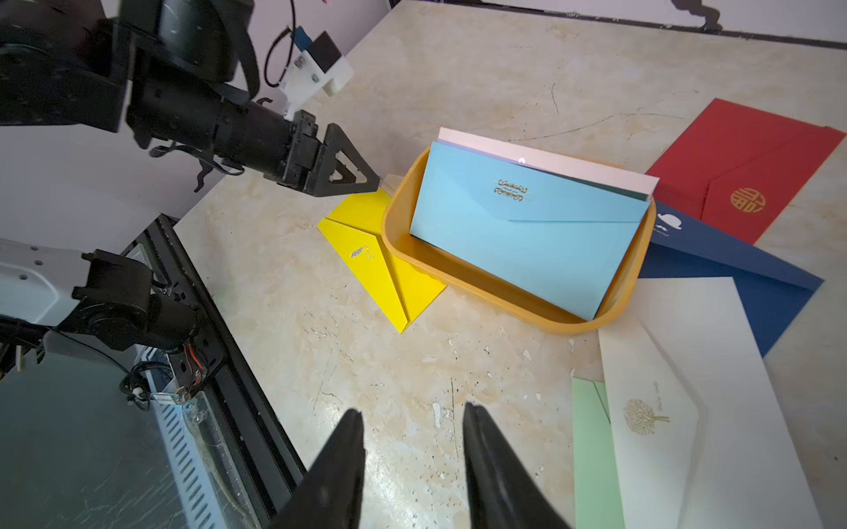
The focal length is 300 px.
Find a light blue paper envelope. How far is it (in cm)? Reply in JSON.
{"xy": [545, 230], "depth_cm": 29.2}
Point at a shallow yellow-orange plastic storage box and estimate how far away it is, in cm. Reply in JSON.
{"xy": [419, 248], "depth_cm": 38.4}
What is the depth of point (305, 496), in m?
0.062
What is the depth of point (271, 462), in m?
0.329
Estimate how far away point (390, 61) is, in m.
0.608
